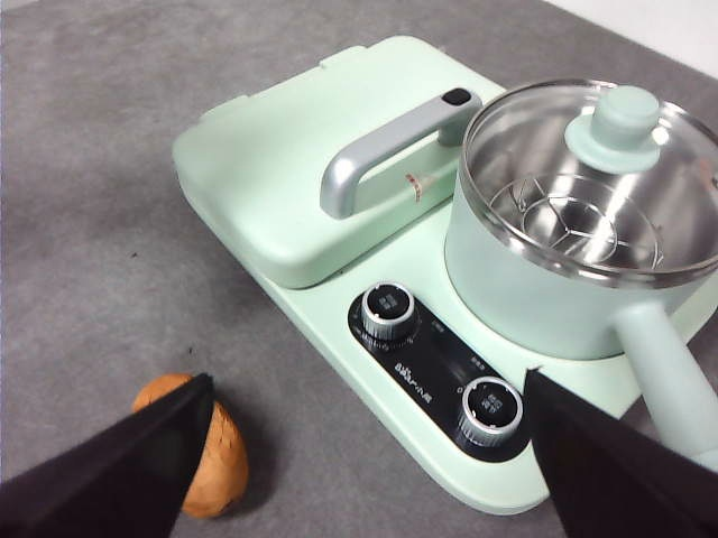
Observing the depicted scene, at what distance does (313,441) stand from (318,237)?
0.14 meters

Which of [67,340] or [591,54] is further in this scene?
[591,54]

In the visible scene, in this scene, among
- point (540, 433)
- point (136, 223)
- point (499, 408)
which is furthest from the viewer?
point (136, 223)

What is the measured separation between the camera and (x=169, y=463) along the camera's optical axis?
10.0cm

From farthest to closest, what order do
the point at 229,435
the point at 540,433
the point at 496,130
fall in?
the point at 496,130
the point at 229,435
the point at 540,433

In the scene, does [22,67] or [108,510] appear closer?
[108,510]

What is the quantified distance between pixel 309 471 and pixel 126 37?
0.59 meters

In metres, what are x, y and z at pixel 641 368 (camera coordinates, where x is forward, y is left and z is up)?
(0.254, -0.136, -0.050)

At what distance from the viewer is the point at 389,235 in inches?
14.50

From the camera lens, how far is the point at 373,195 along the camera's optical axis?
0.35 metres

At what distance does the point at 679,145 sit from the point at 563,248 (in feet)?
0.30

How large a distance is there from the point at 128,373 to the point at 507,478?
0.882 ft

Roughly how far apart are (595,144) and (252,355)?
26.8 centimetres

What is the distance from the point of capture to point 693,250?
0.30m

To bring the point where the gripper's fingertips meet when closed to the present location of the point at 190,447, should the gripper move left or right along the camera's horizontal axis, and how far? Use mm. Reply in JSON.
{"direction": "left", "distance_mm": 39}

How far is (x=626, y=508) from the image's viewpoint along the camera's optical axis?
81mm

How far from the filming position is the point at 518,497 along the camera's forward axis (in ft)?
0.88

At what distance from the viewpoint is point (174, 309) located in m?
0.40

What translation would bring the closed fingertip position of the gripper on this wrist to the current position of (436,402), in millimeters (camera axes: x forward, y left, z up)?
(175, -40, -50)

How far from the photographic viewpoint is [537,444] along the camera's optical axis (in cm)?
11.1

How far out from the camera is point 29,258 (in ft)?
1.42

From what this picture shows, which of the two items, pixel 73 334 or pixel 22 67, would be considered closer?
pixel 73 334

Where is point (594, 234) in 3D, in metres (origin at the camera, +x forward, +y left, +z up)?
(0.349, -0.155, 0.022)

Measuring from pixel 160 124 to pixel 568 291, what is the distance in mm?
456

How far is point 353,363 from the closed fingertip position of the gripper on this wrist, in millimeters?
194

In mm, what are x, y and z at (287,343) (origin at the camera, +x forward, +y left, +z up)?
(385, 61, -58)

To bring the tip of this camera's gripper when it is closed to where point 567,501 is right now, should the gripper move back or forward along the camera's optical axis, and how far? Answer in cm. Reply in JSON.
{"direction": "back", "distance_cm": 2.3}
